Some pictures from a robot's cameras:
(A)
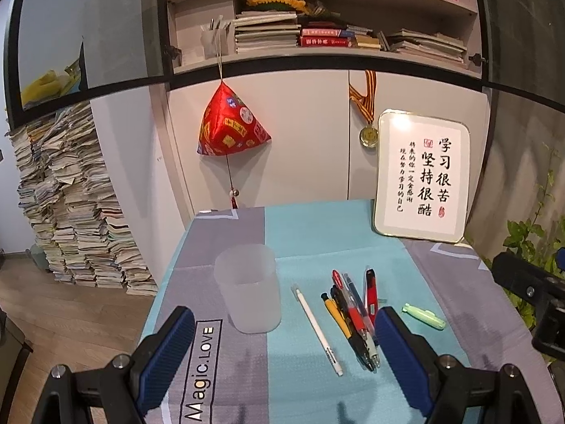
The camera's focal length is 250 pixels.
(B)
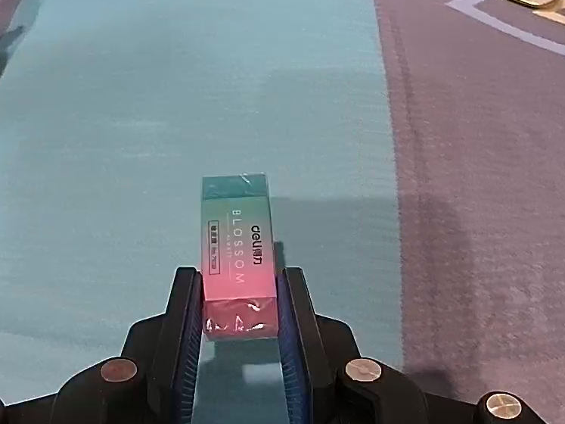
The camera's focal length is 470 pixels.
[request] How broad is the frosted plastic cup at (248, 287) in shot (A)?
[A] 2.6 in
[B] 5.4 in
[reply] A
